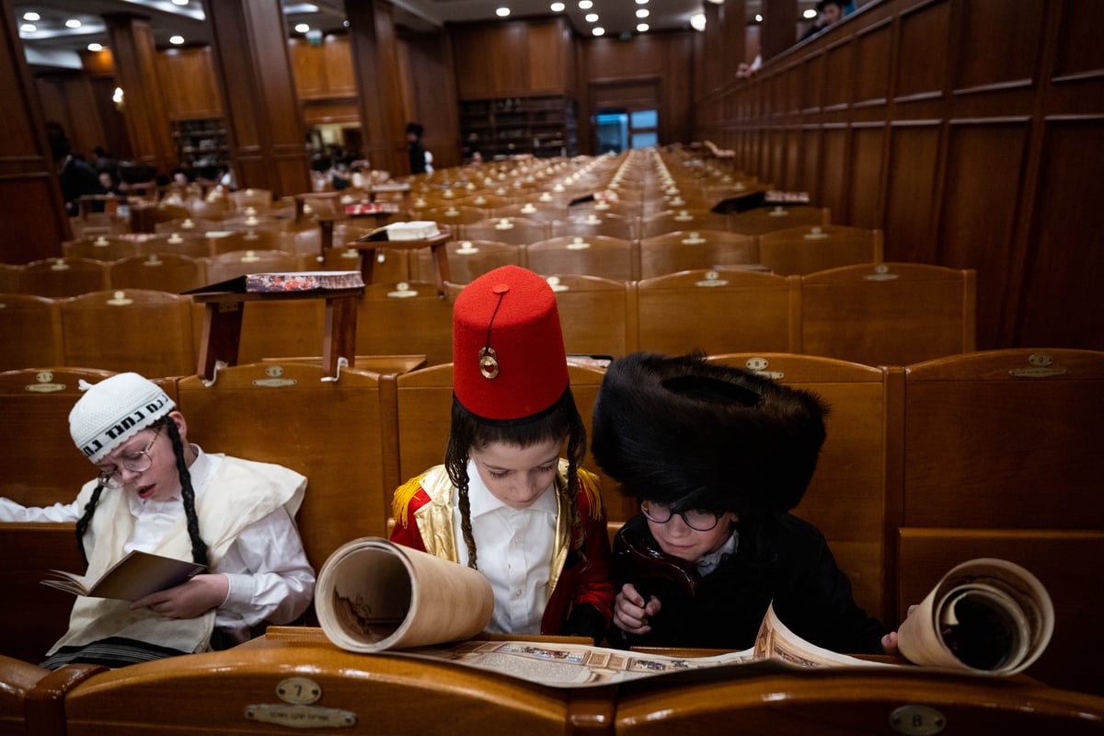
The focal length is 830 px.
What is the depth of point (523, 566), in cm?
126.6
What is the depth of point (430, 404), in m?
1.800
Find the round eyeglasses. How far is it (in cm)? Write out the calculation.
Position in the image: (688, 516)
Opposite edges: (640, 509), (719, 520)
Size in the image = √((719 − 640)² + (520 − 509)²) = 80 px
Actual size ≈ 11.1 cm
Distance from the camera = focal length × actual size / size in the image = 830 × 11.1 / 80 = 115.2 cm
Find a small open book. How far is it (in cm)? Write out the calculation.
Position in the image: (129, 576)
Opposite edges: (43, 582), (204, 568)
Size in the image = √((204 − 43)² + (582 − 568)²) = 162 px
Actual size ≈ 25.2 cm
Distance from the camera = focal length × actual size / size in the image = 830 × 25.2 / 162 = 129.1 cm
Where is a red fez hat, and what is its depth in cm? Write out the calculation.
Position in the image: (508, 346)
Opposite edges: (506, 266), (509, 419)
Size in the image = √((509 − 506)² + (419 − 266)²) = 153 px
Actual size ≈ 20.0 cm
Distance from the camera = focal length × actual size / size in the image = 830 × 20.0 / 153 = 108.5 cm
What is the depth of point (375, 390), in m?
1.820
